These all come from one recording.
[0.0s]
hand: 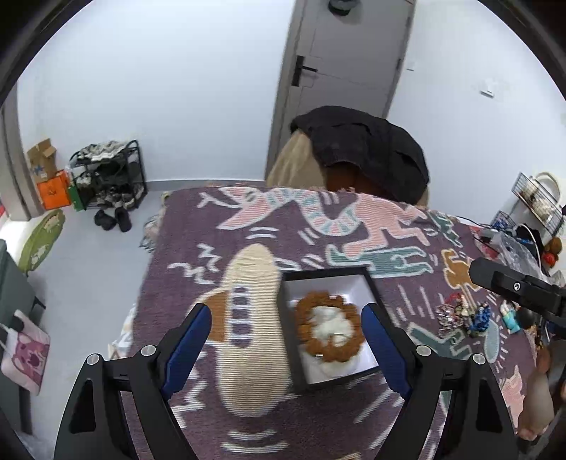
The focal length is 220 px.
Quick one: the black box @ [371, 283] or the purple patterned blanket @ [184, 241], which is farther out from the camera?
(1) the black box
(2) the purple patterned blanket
(2)
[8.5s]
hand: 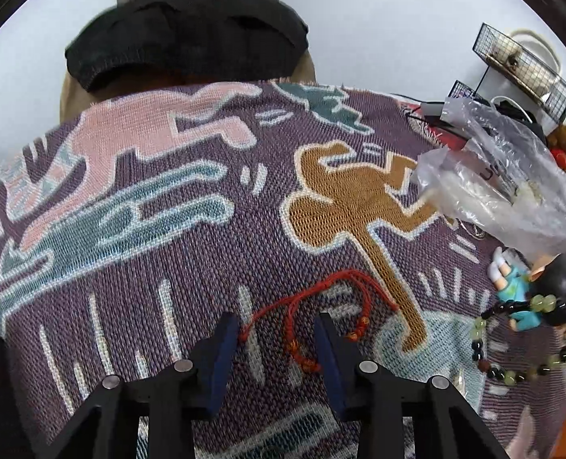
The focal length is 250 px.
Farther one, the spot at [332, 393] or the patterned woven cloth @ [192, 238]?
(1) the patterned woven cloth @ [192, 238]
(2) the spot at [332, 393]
(1)
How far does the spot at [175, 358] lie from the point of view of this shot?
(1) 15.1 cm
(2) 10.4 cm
(2)
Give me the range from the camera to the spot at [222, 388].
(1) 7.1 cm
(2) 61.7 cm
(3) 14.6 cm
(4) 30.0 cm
(1)
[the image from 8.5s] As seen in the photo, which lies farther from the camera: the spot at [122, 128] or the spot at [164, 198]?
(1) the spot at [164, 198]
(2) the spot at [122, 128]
(2)
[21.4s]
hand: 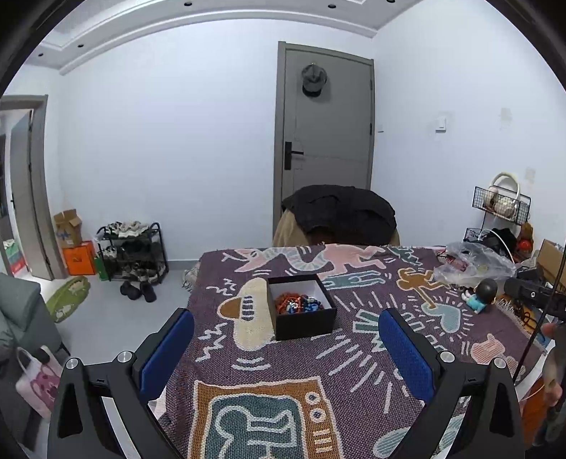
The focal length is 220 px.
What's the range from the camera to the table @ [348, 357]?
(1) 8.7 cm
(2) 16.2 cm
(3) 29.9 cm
(3)
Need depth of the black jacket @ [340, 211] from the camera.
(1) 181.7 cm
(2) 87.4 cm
(2)
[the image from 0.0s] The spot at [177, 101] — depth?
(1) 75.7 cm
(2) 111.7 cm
(2)
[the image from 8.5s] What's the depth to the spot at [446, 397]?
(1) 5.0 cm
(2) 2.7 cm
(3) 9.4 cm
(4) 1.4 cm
(1)
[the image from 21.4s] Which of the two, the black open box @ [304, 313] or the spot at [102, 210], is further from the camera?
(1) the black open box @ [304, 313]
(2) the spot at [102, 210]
(2)
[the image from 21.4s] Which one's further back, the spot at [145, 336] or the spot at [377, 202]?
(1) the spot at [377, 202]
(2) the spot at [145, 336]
(2)
